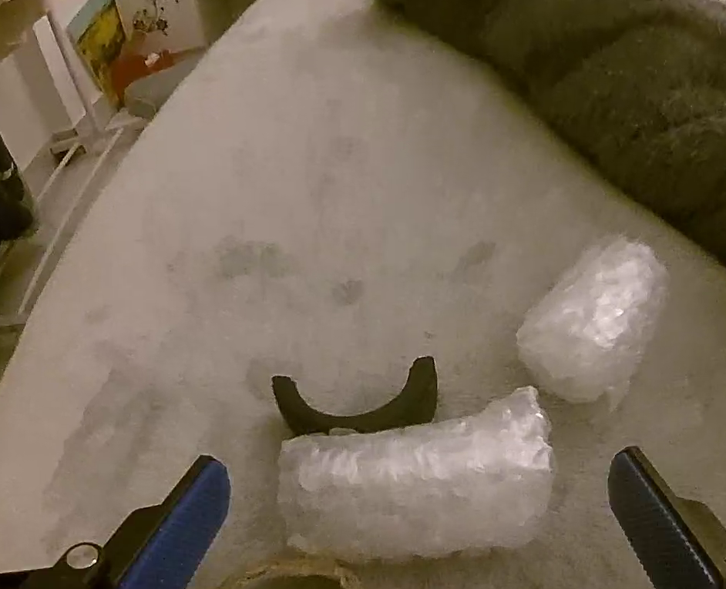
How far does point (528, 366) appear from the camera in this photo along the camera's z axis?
139mm

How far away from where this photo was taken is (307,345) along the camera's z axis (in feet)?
0.547

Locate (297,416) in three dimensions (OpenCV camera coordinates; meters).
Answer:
(-0.019, 0.035, 0.133)

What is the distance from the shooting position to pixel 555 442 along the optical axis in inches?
5.14

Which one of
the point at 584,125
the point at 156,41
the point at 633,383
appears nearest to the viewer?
the point at 633,383

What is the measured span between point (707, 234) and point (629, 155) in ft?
0.167

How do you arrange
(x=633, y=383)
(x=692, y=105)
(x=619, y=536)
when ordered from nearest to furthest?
(x=619, y=536) → (x=633, y=383) → (x=692, y=105)

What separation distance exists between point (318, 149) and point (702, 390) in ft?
0.699

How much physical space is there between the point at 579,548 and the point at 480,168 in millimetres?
173

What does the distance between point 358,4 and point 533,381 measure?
430 millimetres

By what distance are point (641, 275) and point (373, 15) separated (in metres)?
0.365

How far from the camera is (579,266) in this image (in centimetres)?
15.0

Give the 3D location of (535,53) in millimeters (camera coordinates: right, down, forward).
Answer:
(92, -137, 228)

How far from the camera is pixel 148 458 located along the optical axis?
5.73 inches

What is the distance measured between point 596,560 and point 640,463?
0.042 meters

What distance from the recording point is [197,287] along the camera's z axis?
194mm

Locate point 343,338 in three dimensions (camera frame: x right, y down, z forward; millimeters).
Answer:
(-7, 15, 166)

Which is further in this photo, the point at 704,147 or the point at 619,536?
the point at 704,147

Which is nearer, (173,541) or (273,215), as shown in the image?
(173,541)

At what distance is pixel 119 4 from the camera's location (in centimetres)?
122.3

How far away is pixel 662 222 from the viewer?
0.178 m

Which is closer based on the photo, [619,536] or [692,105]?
[619,536]

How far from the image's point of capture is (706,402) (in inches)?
5.00
